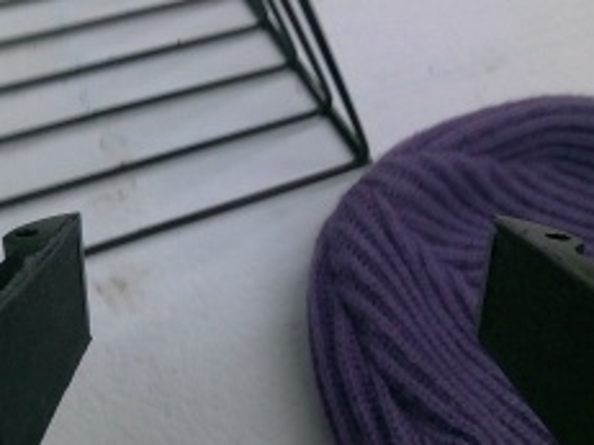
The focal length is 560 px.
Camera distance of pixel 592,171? 20.9 cm.
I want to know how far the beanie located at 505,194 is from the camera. 19.8 cm.
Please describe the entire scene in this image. A purple ribbed knitted item, resembling a beanie, lies on a white, slightly stained surface at the right. A black wire rack extends into view from the upper left. Two dark gripper fingers are visible at the left and right edges of the image.
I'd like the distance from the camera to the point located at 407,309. 16.9 cm.
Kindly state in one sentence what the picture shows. The picture shows a black wire rack and a purple ribbed knitted item on a white surface, viewed between two dark gripper fingers.
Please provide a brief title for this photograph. Purple Knitted Item Beside Wire Rack
